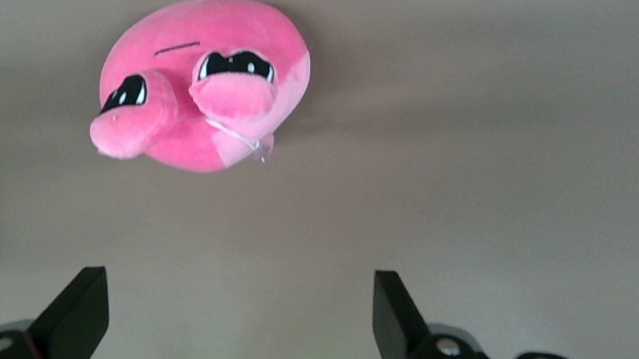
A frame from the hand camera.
**What distance along the pointing axis separates the jaws from the toy? Give it in cm.**
12.7

**Give the horizontal offset in the image from the fingertips to the toy. Give it in cm. Count right as positive.**
-3.5

